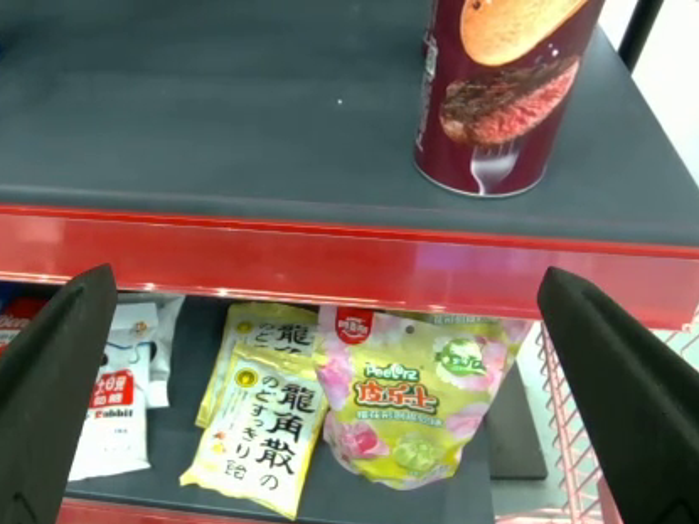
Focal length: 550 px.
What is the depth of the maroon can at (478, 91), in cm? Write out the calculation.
Physical size ≈ 5.9 cm
Edge pixels: (425, 86), (565, 100)
Size in the image = √((565 - 425)² + (100 - 86)²) = 141 px
Depth = focal length · physical size / size in the image = 550 · 5.9 / 141 = 23.0 cm
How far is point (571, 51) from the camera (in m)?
0.217
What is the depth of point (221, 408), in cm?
63.4
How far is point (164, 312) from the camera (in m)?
0.727
